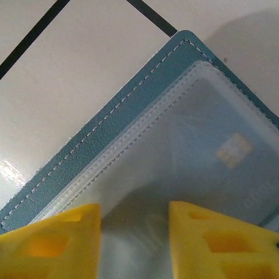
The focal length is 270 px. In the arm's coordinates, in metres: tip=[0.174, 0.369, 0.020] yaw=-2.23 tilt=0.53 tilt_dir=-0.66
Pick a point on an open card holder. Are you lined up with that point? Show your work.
Open card holder: at (108, 136)
Where the gripper would land: (134, 216)
Offset right in the image: about -0.008 m
Offset up in the image: about 0.029 m
Image right, in the arm's axes = (cos(yaw), sin(yaw)) = (cos(-2.23), sin(-2.23)) = (-0.612, -0.790)
Image up, in the arm's axes = (-sin(yaw), cos(yaw)) = (0.790, -0.612)
Move = offset right * image right + offset up * image up = -0.008 * (-0.612, -0.790) + 0.029 * (0.790, -0.612) = (0.028, -0.011) m
Target = tip + move = (0.174, 0.369) + (0.028, -0.011) = (0.202, 0.358) m
Length of the move = sqrt(0.028^2 + (-0.011)^2) = 0.030 m
Lined up (within 0.02 m)? 0.030 >= 0.02, so no
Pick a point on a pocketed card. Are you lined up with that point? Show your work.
Pocketed card: at (238, 169)
Where the gripper would land: (134, 216)
Offset right in the image: about 0.037 m
Offset up in the image: about 0.016 m
Image right, in the arm's axes = (cos(yaw), sin(yaw)) = (cos(-2.23), sin(-2.23)) = (-0.612, -0.790)
Image up, in the arm's axes = (-sin(yaw), cos(yaw)) = (0.790, -0.612)
Move = offset right * image right + offset up * image up = 0.037 * (-0.612, -0.790) + 0.016 * (0.790, -0.612) = (-0.010, -0.039) m
Target = tip + move = (0.174, 0.369) + (-0.010, -0.039) = (0.164, 0.330) m
Length of the move = sqrt((-0.010)^2 + (-0.039)^2) = 0.040 m
Lined up (within 0.02 m)? 0.040 >= 0.02, so no
